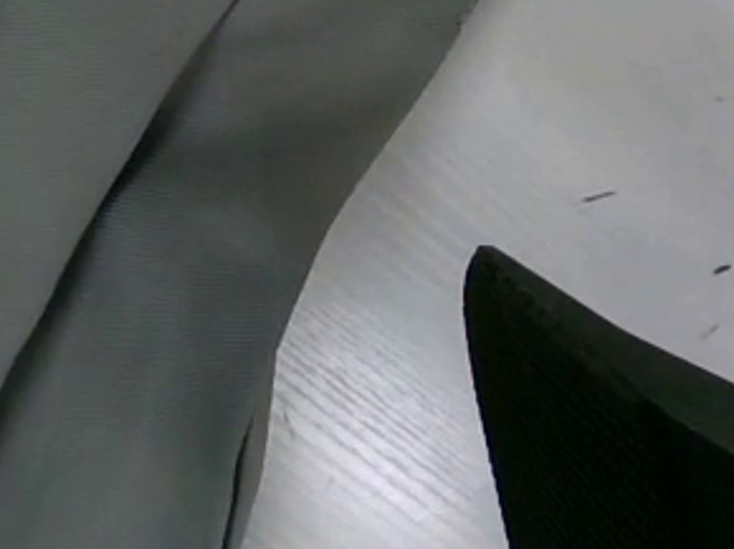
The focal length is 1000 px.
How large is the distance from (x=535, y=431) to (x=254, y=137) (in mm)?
124

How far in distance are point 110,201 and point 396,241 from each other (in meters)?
0.070

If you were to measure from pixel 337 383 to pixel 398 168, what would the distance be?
0.200ft

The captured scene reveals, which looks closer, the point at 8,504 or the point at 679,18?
the point at 679,18

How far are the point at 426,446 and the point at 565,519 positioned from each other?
168 mm

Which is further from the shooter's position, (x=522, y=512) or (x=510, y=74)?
(x=510, y=74)

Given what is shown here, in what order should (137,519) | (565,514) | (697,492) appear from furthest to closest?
1. (137,519)
2. (565,514)
3. (697,492)

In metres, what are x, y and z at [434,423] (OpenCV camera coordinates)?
(0.017, 0.038, 0.271)

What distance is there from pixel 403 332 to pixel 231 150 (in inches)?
2.66

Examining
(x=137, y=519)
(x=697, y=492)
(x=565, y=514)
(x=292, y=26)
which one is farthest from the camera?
(x=137, y=519)

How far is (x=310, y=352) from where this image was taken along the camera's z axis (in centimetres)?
26.1

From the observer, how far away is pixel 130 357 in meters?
0.246

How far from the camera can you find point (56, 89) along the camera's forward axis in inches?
8.58

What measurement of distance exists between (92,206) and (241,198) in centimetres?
3.5

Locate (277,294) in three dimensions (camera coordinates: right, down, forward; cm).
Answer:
(-2.2, 0.5, 23.8)

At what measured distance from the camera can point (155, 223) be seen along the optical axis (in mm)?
233

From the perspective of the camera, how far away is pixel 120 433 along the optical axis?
253 millimetres

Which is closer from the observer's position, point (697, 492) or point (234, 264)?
point (697, 492)

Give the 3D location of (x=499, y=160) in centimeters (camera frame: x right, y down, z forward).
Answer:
(3.1, -2.7, 24.0)

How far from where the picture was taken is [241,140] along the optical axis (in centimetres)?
22.4

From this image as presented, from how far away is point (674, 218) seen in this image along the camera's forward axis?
0.814 feet

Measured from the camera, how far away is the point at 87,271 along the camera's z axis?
23.9 cm

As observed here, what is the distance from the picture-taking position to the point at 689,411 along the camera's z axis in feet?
0.300
